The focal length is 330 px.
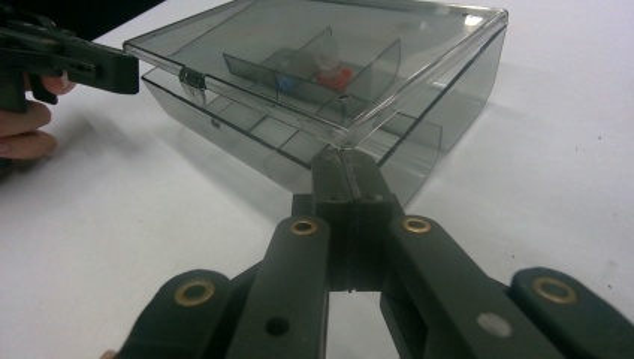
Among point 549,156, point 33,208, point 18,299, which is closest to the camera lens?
point 549,156

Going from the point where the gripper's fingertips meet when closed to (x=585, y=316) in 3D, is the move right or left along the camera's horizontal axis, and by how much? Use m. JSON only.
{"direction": "right", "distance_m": 0.032}

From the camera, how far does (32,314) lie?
16.6 cm

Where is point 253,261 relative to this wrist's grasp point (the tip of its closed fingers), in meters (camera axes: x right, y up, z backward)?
(-0.039, -0.032, -0.043)

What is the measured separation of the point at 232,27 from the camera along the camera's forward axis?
23.9cm

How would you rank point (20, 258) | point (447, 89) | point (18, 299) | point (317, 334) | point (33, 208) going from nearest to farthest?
point (317, 334) → point (447, 89) → point (18, 299) → point (20, 258) → point (33, 208)

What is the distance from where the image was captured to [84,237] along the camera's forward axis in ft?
0.64

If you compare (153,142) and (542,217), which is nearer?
(542,217)

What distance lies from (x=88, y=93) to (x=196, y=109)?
0.762 feet

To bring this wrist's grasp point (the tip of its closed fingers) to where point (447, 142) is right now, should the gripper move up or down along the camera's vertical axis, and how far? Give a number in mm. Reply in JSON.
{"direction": "up", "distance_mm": 24}

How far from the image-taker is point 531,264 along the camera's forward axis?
0.12 m

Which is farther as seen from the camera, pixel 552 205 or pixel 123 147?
pixel 123 147

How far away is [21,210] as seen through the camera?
0.744 feet

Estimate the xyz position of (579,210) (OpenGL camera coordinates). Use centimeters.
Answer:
(10.9, -1.3, -13.4)

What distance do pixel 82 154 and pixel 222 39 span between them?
5.63 inches

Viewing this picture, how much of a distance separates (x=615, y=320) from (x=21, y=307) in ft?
0.78

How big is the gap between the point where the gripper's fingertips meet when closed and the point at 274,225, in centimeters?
6.3

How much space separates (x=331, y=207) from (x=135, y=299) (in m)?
0.13

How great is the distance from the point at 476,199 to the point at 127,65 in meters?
0.21

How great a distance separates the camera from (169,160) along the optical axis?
22.2cm

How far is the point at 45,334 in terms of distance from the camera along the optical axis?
0.16 m

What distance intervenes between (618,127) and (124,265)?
257 millimetres

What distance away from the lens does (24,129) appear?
233 mm

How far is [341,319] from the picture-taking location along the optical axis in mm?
128

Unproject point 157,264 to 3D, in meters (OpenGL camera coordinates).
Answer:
(-0.082, -0.044, -0.168)

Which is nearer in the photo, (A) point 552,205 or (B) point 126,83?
(A) point 552,205

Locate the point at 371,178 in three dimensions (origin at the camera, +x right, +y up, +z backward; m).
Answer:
(0.015, 0.000, -0.089)
